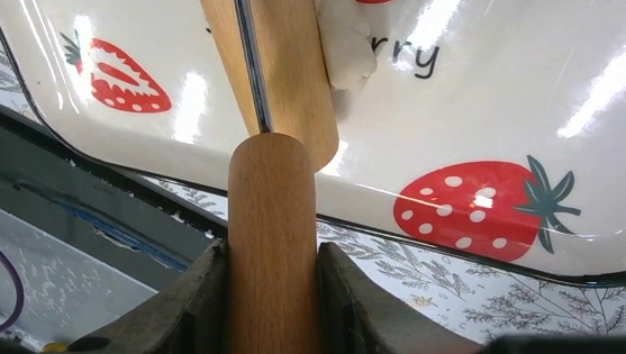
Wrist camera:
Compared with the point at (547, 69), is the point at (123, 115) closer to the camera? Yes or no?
No.

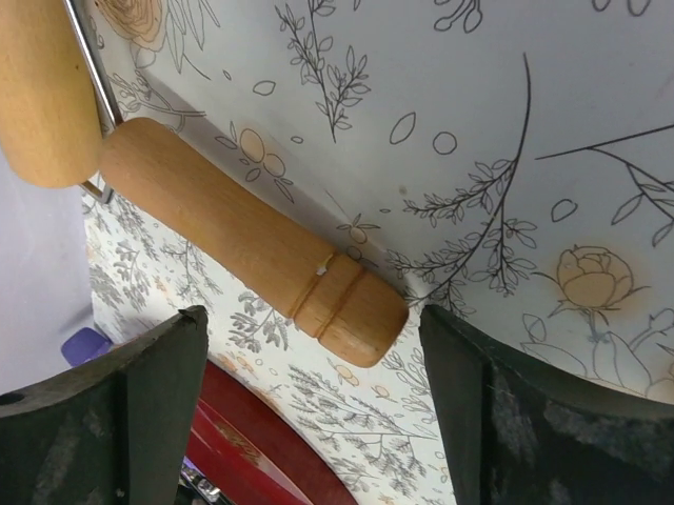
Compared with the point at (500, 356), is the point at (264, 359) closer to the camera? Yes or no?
No.

